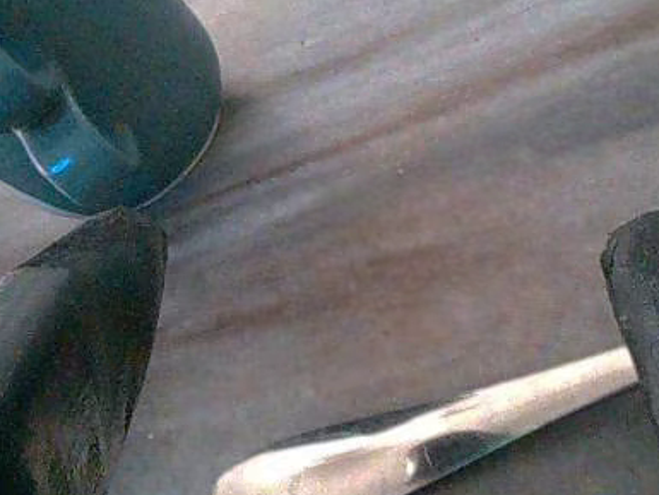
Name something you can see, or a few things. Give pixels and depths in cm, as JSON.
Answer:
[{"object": "fork", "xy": [481, 422], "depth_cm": 11.2}]

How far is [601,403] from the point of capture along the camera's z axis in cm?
10.4

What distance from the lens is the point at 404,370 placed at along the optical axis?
12.6 centimetres

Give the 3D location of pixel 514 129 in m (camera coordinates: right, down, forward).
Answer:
(0.039, -0.025, 0.143)

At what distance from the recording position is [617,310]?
0.326ft

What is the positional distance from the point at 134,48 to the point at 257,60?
0.171ft

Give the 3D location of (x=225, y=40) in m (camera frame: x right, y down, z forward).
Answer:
(-0.037, -0.072, 0.232)

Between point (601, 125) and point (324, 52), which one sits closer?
point (601, 125)

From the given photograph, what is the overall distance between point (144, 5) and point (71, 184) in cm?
5.4

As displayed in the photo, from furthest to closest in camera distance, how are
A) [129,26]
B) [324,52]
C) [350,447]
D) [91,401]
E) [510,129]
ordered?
[324,52], [129,26], [510,129], [350,447], [91,401]

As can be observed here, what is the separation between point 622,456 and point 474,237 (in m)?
0.049

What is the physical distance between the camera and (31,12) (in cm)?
14.6

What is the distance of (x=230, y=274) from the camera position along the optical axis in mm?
165

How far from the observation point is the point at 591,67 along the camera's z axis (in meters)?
0.140

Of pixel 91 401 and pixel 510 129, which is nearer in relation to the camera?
pixel 91 401

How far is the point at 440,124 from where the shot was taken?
0.155 meters

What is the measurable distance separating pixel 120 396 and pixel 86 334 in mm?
13

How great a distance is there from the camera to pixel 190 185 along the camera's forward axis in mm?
194
